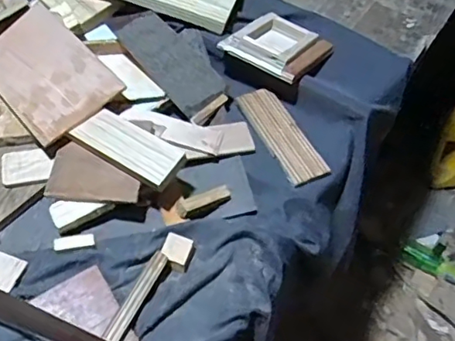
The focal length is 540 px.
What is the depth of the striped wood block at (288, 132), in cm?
70.1
